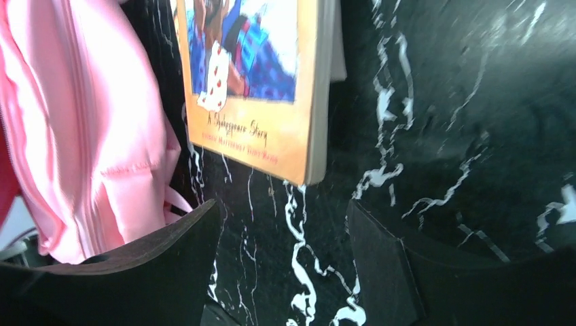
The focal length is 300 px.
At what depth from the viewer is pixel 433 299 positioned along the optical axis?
2.48 inches

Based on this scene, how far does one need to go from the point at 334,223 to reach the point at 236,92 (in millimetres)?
101

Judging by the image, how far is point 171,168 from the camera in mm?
274

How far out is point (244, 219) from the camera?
10.06 inches

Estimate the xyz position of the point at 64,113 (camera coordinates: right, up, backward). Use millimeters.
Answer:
(-177, 42, -230)

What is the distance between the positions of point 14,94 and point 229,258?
22.1cm

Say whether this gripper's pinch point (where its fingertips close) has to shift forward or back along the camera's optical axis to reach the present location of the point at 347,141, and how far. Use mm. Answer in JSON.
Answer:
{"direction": "forward", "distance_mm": 20}

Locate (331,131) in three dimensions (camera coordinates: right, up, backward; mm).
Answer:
(25, 20, -173)

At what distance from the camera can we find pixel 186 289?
0.322ft

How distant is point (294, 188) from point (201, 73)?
0.10 metres

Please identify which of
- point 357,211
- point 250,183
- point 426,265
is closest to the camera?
point 426,265

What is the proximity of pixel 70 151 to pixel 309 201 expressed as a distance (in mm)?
195

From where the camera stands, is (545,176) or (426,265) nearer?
(426,265)

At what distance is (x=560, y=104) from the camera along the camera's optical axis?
0.11m

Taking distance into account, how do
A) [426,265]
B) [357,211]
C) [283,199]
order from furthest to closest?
[283,199], [357,211], [426,265]

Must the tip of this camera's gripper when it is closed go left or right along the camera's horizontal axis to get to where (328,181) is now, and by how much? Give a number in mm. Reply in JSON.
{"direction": "right", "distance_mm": 27}

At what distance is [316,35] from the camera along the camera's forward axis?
12.3 cm

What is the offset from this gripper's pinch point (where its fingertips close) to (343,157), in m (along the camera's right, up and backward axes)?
(0.034, 0.024, -0.025)

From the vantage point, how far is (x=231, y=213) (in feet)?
0.88

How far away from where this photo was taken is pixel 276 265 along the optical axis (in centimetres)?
24.1

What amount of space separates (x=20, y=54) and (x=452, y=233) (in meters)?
0.32

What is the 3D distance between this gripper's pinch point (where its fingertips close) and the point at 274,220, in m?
0.08

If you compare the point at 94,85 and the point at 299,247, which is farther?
the point at 94,85

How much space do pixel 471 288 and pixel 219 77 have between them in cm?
17.0

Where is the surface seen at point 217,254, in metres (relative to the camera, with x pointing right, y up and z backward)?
(-0.073, -0.091, -0.302)

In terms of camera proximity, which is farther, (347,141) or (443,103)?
(347,141)

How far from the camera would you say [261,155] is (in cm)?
16.3
